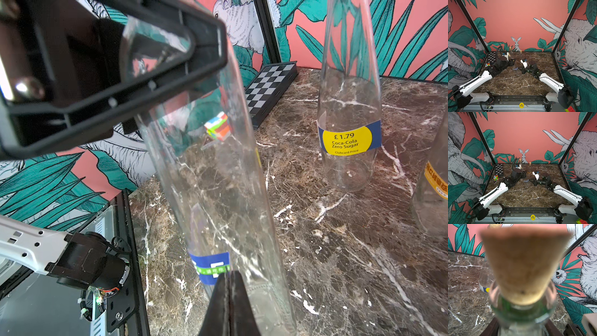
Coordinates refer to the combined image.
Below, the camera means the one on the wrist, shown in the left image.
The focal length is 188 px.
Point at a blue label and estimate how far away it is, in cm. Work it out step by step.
Location: (210, 265)
Opposite edges: (196, 269), (230, 269)
Span in the image = 230 - 196 = 34 px
Actual span ≈ 1.9 cm
Depth = focal length × actual span / span in the image = 188 × 1.9 / 34 = 10.5 cm
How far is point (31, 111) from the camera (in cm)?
5.8
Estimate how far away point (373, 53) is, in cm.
19.0
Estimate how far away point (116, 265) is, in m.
0.41
